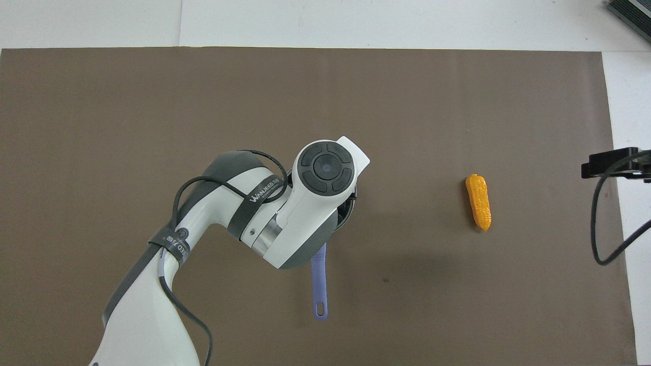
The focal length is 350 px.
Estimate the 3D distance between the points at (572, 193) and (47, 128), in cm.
134.7
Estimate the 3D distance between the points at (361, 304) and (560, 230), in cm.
52.8
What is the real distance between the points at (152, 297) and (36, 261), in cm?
71.9
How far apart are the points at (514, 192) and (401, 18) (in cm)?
55.0
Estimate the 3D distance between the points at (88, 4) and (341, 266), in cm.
97.9
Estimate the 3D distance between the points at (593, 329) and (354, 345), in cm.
58.0
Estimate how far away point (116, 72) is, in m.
0.924
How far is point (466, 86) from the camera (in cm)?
92.3
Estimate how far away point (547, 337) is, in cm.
83.4
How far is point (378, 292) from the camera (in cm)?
84.9
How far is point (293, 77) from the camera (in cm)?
92.5
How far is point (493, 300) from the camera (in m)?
0.848
